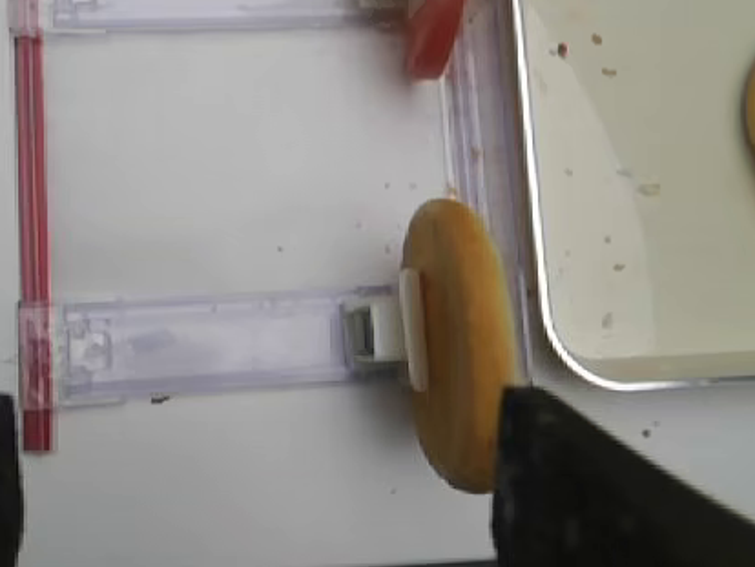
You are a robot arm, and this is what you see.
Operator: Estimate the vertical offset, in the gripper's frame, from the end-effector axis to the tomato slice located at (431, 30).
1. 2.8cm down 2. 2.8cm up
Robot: 2. 2.8cm up
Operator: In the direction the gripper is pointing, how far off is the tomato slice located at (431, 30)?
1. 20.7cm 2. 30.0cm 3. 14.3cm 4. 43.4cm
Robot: 1. 20.7cm
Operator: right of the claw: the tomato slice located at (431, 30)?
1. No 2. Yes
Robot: 2. Yes
